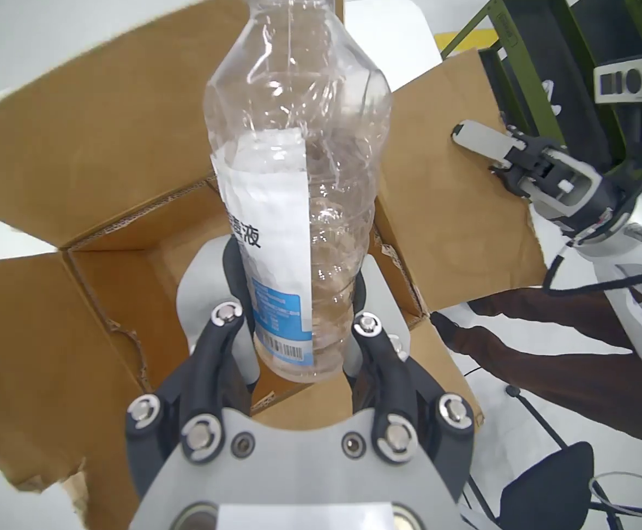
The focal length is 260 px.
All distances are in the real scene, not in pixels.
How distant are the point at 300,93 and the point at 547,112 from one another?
3.655ft

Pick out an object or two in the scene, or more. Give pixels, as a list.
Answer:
- clear plastic bottle (295,151)

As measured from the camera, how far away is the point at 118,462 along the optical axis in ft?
0.57

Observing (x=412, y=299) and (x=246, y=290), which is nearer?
(x=246, y=290)

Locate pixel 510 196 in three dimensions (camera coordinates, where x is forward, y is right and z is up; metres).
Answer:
(0.243, 0.173, 0.063)

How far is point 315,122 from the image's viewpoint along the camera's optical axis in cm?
7.1

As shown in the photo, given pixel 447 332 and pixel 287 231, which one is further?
pixel 447 332

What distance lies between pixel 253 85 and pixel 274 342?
98 millimetres

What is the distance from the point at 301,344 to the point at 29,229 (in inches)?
9.51

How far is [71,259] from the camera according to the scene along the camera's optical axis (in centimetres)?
22.3

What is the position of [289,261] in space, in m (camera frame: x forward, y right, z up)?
(0.091, -0.011, 0.001)

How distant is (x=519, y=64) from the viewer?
798 millimetres

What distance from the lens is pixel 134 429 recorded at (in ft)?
0.20

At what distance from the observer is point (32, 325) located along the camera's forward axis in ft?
0.54

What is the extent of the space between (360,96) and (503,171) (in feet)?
0.69

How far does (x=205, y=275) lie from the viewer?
0.10 m

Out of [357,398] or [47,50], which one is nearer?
[357,398]

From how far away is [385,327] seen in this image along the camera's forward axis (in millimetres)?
98
